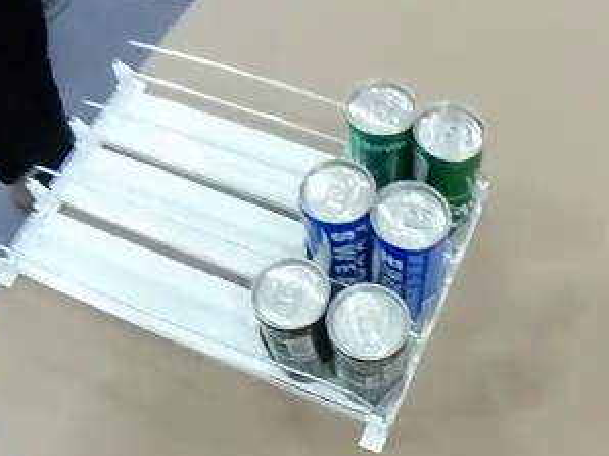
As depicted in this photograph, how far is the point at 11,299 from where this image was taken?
632 millimetres

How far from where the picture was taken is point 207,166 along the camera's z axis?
0.676m

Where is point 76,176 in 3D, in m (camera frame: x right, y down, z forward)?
(-0.219, -0.052, 0.684)

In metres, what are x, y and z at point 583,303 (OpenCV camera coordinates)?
(0.234, 0.061, 0.585)

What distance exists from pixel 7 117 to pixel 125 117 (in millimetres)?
780

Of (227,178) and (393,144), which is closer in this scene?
(393,144)

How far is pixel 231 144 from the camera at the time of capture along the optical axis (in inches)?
27.00

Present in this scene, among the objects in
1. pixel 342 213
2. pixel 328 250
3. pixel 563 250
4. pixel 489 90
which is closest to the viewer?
pixel 342 213

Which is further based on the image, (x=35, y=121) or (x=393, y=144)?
(x=35, y=121)

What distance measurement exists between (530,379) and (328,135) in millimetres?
290

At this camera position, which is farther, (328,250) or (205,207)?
(205,207)

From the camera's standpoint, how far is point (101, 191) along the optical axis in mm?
674

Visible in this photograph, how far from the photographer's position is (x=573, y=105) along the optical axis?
0.689m

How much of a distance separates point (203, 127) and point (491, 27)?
317 millimetres

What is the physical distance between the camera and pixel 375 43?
0.742 m

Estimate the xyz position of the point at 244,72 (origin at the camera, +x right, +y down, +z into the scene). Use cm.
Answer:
(-6.3, -15.7, 73.4)

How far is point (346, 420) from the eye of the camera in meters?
0.553

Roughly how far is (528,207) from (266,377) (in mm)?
274

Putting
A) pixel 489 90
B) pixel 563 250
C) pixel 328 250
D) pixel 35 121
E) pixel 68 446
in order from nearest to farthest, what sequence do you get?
pixel 328 250
pixel 68 446
pixel 563 250
pixel 489 90
pixel 35 121

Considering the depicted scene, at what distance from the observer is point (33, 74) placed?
1.317 metres

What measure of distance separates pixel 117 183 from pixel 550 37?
1.523ft

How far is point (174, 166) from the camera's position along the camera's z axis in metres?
0.679

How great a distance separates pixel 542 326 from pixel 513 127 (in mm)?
204
